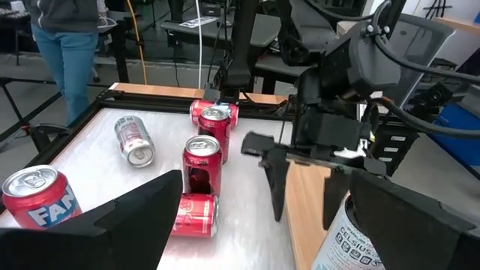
**Is the straight-line distance between the gripper's fingertips and the white dotted can seen at (347, 252) at most 6 cm? True or false?**
false

**In image coordinates, is the blue-and-white logo seen at (47, 216) located right or left of the white dotted can seen at (347, 252)?**
left

**would the blue-and-white logo seen at (47, 216) travel farther from the camera or closer to it on its way to the white dotted can seen at (347, 252)?**
closer

**Which way in the image should the gripper move, vertically, to back off from the blue-and-white logo seen at (47, 216)? Reply with up or down.**
up

